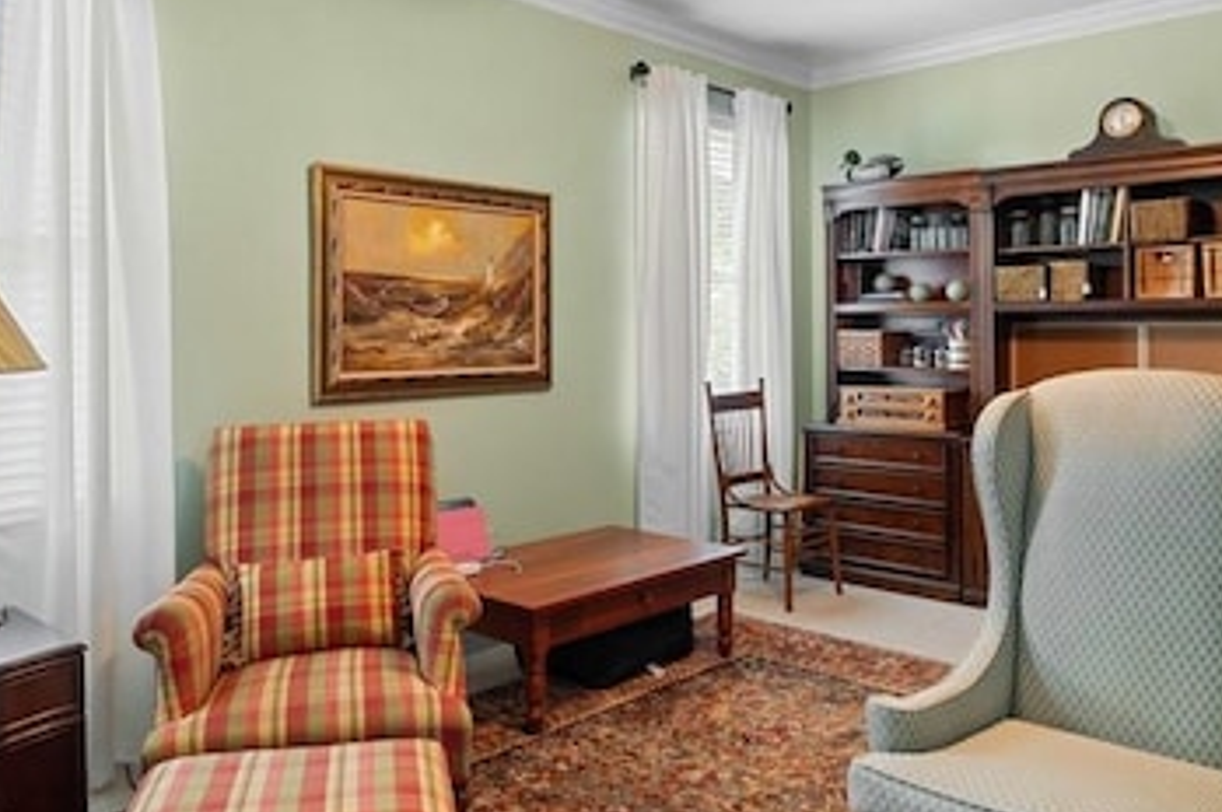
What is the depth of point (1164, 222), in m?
4.451
